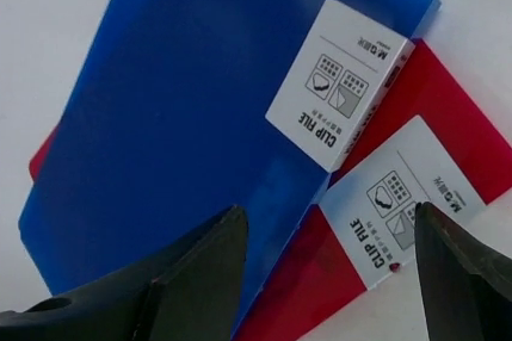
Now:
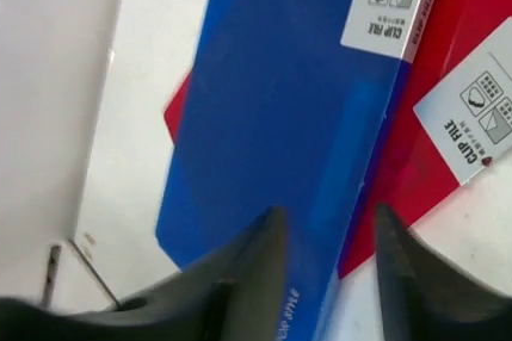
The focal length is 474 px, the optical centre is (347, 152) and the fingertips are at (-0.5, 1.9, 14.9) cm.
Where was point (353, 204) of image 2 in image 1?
[251, 300]
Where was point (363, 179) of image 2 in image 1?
[264, 277]
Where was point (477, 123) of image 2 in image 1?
[385, 225]
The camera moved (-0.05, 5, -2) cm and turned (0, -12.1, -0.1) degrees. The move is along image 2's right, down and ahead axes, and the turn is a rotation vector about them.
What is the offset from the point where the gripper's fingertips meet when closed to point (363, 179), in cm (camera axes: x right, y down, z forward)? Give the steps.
In image 1: (264, 277)
Lens distortion: small
With the camera's turn undone = (264, 277) rotated by (0, 12.1, 0.1) degrees = (365, 275)
Disparity in y = 275 - 179 = 96 px
Pixels from centre = 275 - 152 = 123 px
Depth = (focal length * move down - pixels from centre * move ahead) / disparity = (474 * 5 - 123 * (-2)) / 96 = (2370 - (-246)) / 96 = 2616 / 96 = 27.2 cm
Right of the camera = (x - centre x) * depth / focal length = (363 - 347) * 27.2 / 474 = 0.9 cm
Down from the camera = (y - centre y) * depth / focal length = (179 - 152) * 27.2 / 474 = 1.5 cm
From the fingertips = (right, down, depth) - fingertips = (0.9, 1.5, 27.2) - (-0.5, 1.9, 14.9) = (1.4, -0.4, 12.3) cm
Between the fingers? no
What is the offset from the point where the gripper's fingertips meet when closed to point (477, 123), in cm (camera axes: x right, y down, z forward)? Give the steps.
In image 1: (385, 225)
Lens distortion: small
With the camera's turn undone = (385, 225) rotated by (0, 12.1, 0.1) degrees = (489, 228)
Disparity in y = 228 - 123 = 105 px
Pixels from centre = 228 - 152 = 76 px
Depth = (focal length * move down - pixels from centre * move ahead) / disparity = (474 * 5 - 76 * (-2)) / 105 = (2370 - (-152)) / 105 = 2522 / 105 = 24.0 cm
Right of the camera = (x - centre x) * depth / focal length = (477 - 347) * 24.0 / 474 = 6.6 cm
Down from the camera = (y - centre y) * depth / focal length = (123 - 152) * 24.0 / 474 = -1.5 cm
From the fingertips = (right, down, depth) - fingertips = (6.6, -1.5, 24.0) - (-0.5, 1.9, 14.9) = (7.1, -3.4, 9.1) cm
Between the fingers? no
